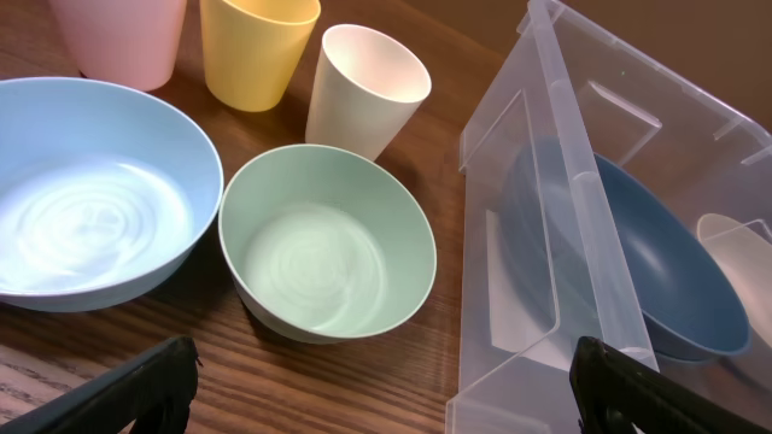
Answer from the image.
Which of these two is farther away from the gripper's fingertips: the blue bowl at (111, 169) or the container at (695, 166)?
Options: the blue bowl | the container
the container
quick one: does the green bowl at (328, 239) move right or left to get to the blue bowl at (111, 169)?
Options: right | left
left
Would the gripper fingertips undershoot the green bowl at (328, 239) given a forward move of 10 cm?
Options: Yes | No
Yes
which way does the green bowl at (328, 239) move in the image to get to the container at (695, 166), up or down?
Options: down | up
up
